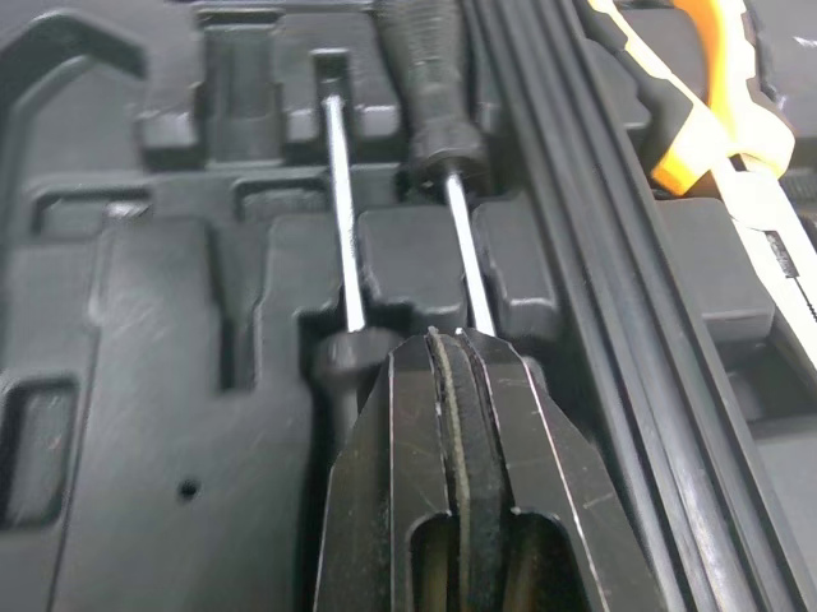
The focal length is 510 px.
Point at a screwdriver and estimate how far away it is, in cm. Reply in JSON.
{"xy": [421, 31], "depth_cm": 14.1}
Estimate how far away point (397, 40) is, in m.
0.143
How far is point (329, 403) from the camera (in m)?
0.102
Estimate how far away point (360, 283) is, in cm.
11.5
